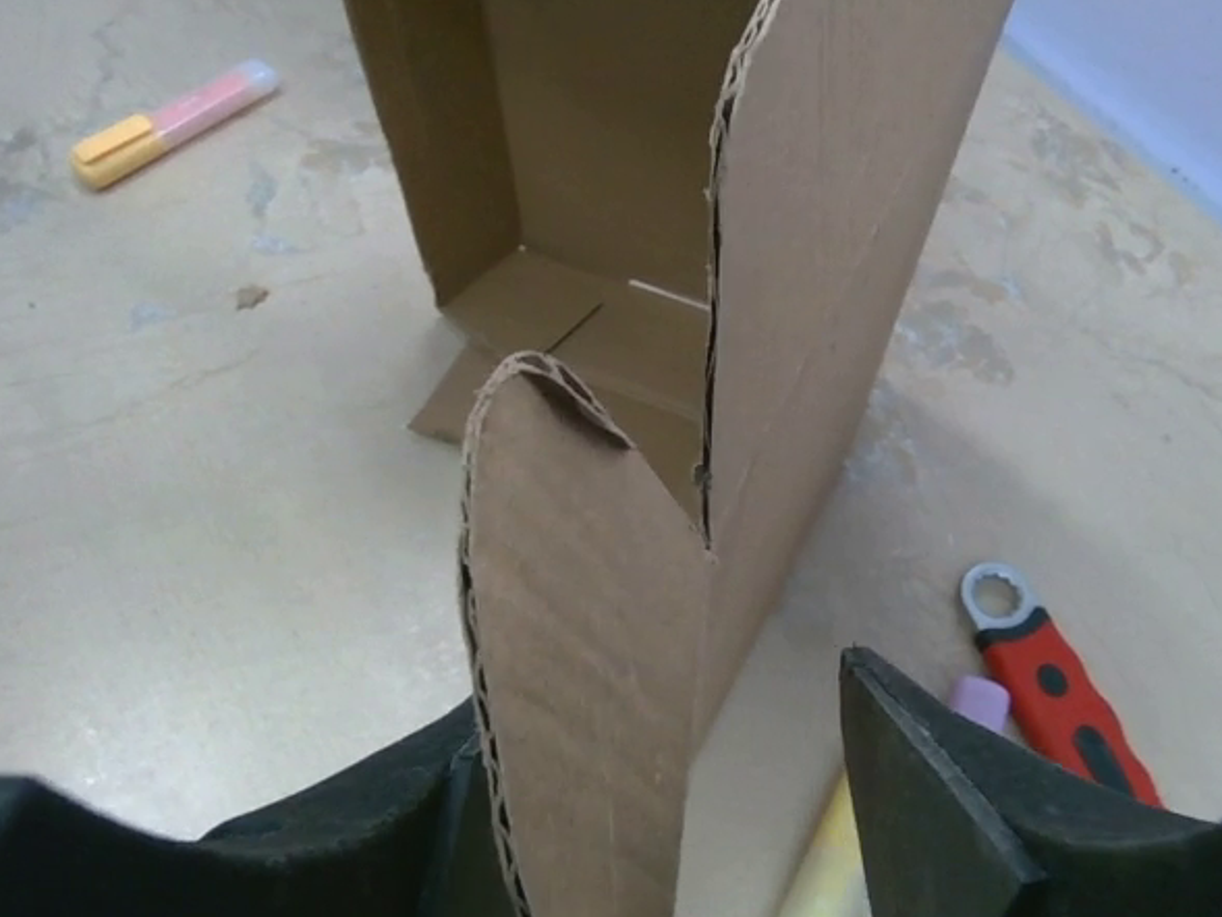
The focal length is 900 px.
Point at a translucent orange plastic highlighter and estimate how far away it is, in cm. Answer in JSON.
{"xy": [144, 137], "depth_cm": 47.8}
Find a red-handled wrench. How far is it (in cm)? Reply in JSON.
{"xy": [1067, 718], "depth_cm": 35.3}
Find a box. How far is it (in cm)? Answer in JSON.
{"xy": [675, 131], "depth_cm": 36.9}
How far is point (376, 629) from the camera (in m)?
0.369
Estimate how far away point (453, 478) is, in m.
0.405
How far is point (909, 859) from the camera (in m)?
0.093
